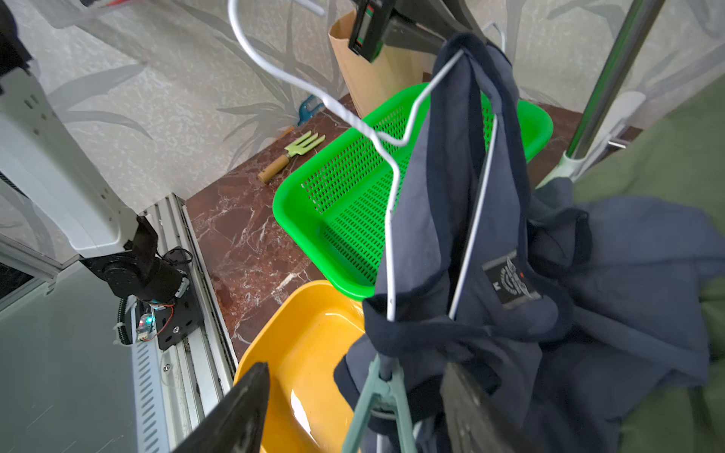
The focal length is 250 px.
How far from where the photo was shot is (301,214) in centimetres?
42.4

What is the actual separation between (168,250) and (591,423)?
68.2 centimetres

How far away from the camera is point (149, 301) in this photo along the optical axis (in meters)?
0.41

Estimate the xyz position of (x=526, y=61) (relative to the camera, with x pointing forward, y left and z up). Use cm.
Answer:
(51.9, -35.3, 31.8)

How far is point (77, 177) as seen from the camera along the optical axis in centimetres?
28.0

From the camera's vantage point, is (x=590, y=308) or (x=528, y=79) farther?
(x=528, y=79)

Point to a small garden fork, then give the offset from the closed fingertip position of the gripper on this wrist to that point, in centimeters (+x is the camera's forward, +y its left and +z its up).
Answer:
[293, 150], offset (52.7, 15.0, 22.8)

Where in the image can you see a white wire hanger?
[390,236]

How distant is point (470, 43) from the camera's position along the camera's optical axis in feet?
0.65

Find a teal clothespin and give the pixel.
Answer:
(383, 396)

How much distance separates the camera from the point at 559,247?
0.897 ft

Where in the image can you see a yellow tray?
(298, 333)

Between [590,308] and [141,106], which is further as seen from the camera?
[141,106]

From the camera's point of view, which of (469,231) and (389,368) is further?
(469,231)

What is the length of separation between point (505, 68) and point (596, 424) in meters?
0.28

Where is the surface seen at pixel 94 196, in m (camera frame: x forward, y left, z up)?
(0.298, 0.305, 0.035)

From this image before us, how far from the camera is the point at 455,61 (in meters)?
0.20

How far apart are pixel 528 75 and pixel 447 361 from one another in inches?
24.09

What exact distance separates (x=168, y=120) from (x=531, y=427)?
2.610 feet

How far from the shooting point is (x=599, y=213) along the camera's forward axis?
0.926ft

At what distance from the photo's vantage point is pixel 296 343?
1.129 ft
